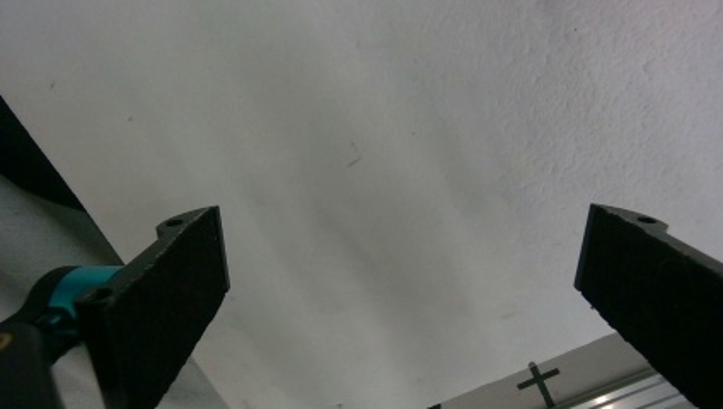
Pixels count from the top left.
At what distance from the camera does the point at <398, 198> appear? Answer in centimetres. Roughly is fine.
Approximately 13 cm

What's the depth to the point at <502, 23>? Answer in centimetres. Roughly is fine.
Approximately 12 cm

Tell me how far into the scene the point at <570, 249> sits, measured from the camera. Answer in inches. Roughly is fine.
Approximately 5 in

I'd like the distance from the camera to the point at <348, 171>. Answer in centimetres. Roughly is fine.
Approximately 13 cm

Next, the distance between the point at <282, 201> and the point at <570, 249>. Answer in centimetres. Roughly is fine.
Approximately 11 cm

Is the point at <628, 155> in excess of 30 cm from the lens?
No

